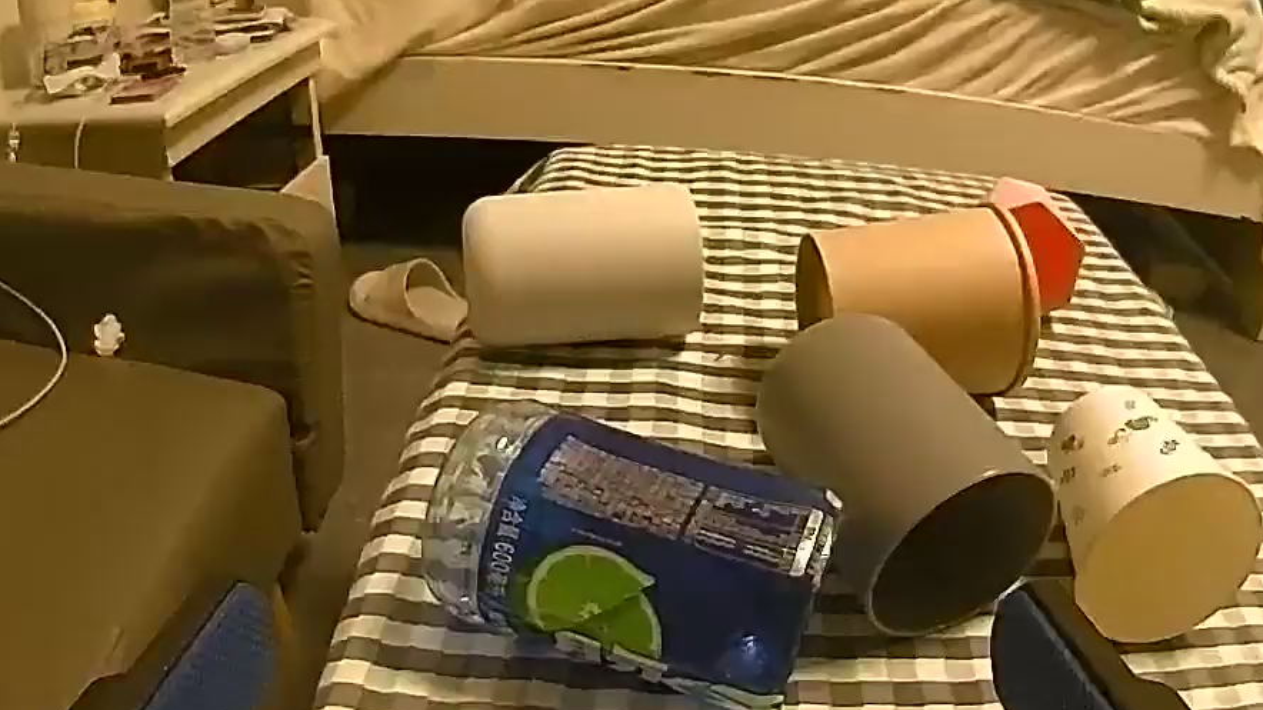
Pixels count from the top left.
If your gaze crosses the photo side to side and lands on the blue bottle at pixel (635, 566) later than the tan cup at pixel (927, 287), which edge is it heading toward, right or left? left
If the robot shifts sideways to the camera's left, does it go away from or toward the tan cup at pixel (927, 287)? away from
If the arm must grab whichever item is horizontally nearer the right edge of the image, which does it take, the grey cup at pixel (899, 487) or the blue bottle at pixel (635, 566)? the grey cup
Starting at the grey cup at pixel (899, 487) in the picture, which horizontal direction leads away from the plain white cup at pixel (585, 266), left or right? right
